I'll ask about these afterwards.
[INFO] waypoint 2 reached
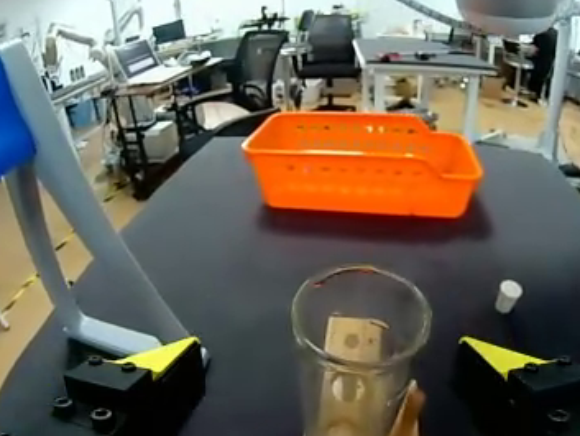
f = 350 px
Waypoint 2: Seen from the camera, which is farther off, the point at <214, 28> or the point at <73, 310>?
the point at <214, 28>

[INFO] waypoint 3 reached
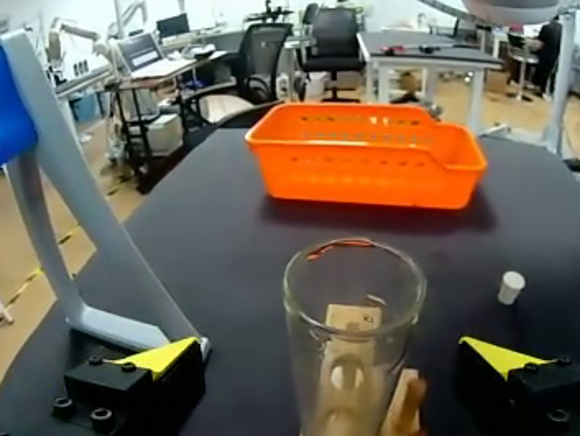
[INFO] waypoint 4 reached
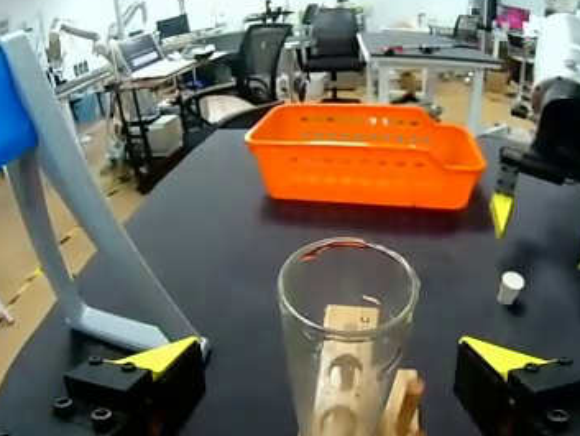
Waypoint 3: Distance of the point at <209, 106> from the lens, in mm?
approximately 2128 mm

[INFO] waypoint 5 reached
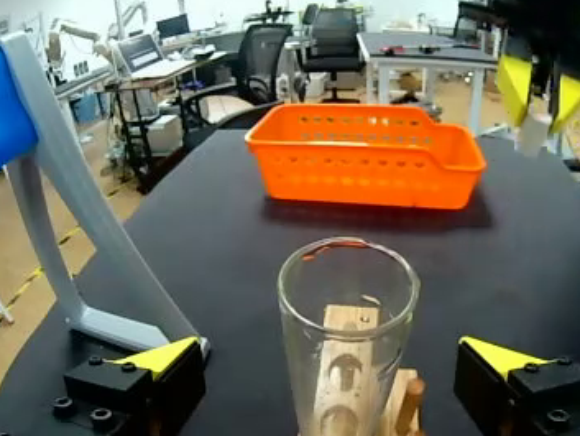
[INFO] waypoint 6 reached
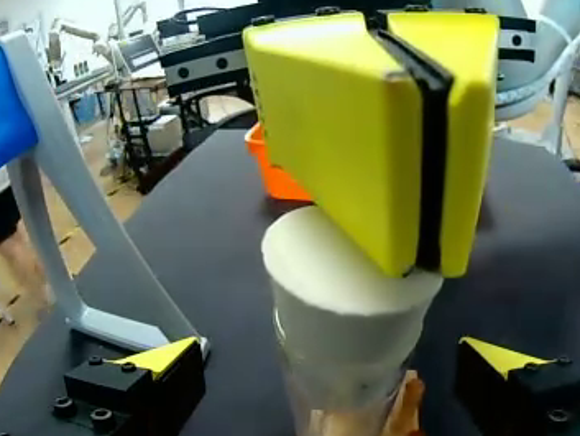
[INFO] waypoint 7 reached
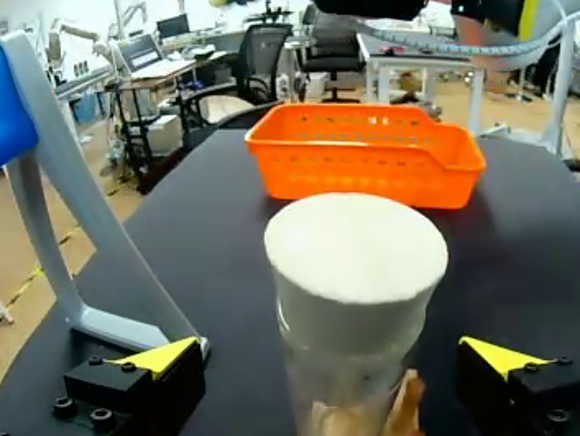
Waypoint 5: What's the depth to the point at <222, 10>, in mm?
approximately 4799 mm

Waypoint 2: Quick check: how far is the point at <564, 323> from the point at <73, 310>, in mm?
approximately 475 mm

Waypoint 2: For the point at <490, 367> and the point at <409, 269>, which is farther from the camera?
the point at <409, 269>

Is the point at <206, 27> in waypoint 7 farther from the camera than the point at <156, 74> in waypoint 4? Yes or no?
yes

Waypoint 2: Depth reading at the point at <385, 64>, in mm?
approximately 1489 mm

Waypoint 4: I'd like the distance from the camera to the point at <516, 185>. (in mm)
approximately 440 mm

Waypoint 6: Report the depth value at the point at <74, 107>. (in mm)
approximately 3891 mm

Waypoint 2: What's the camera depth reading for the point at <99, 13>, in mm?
approximately 4369 mm

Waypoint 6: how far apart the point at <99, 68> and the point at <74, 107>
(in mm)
approximately 1421 mm

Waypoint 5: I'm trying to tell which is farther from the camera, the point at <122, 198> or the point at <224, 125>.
the point at <122, 198>

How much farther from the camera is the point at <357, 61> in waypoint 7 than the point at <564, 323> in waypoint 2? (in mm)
2373 mm

